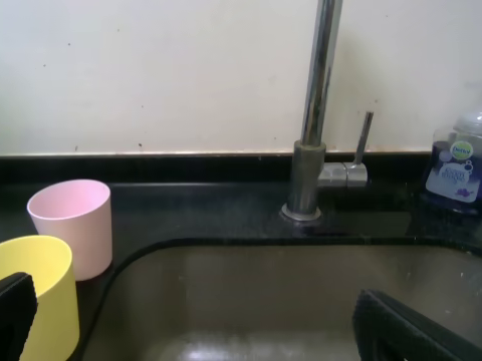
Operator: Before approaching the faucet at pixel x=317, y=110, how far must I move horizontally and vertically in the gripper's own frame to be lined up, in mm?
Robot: Right 140 millimetres, down 34 millimetres
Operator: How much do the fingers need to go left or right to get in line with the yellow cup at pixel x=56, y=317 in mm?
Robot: Left 97 millimetres
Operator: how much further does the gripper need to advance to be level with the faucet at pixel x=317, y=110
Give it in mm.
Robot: 312 millimetres
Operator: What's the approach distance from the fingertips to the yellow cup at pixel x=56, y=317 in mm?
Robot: 81 millimetres
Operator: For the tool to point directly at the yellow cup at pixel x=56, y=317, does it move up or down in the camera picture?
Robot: Down
